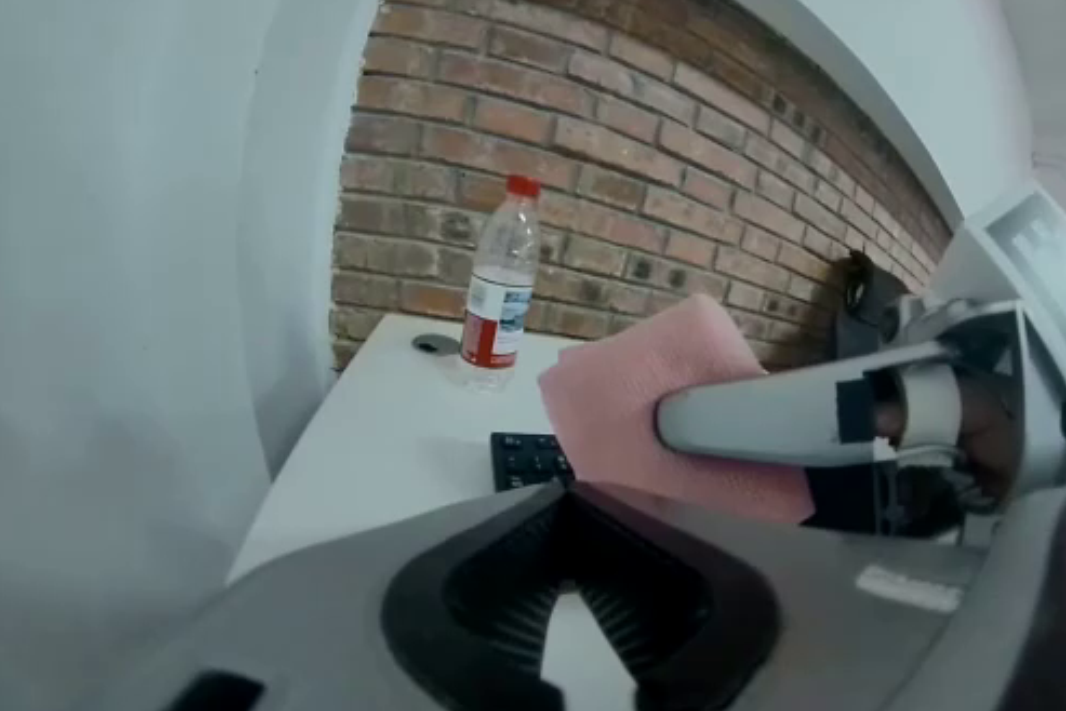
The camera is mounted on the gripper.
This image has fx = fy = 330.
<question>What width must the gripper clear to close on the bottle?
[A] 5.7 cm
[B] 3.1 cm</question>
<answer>[A] 5.7 cm</answer>
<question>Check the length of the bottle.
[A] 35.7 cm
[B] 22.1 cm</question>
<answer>[B] 22.1 cm</answer>
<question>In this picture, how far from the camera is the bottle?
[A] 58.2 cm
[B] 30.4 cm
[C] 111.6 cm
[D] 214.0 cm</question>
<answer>[B] 30.4 cm</answer>
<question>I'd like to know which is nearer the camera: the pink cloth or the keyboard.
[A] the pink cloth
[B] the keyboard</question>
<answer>[A] the pink cloth</answer>
